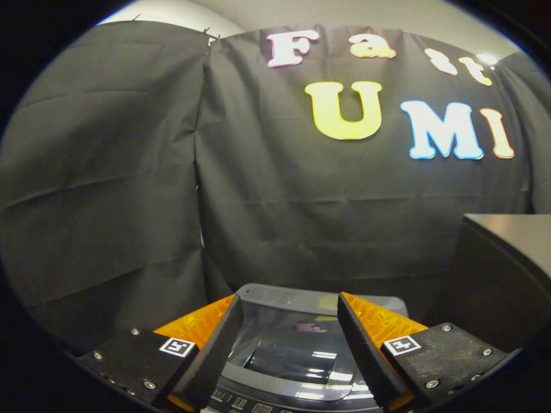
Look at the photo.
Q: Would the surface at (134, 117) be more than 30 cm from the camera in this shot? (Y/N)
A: Y.
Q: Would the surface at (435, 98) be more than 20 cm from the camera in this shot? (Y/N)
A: Y.
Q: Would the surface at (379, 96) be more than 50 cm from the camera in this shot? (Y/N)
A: Y.
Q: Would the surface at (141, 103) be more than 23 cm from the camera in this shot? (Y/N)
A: Y.
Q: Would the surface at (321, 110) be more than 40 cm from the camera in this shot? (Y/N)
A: Y.
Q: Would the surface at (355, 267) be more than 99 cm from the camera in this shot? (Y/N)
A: N.
